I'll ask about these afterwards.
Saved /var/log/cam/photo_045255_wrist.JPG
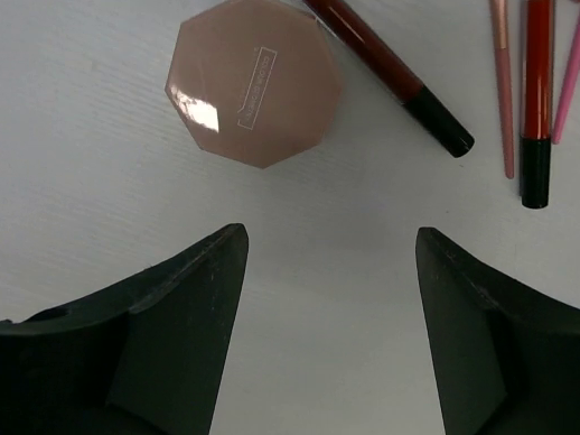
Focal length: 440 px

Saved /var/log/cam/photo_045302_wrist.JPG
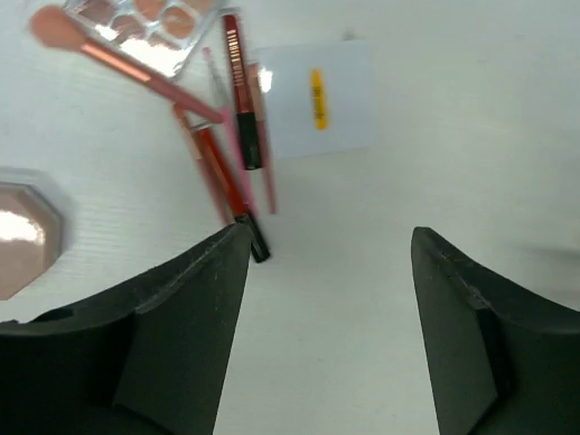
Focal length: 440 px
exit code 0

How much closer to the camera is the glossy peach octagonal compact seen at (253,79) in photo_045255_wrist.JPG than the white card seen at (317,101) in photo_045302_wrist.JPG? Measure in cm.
13.4 centimeters.
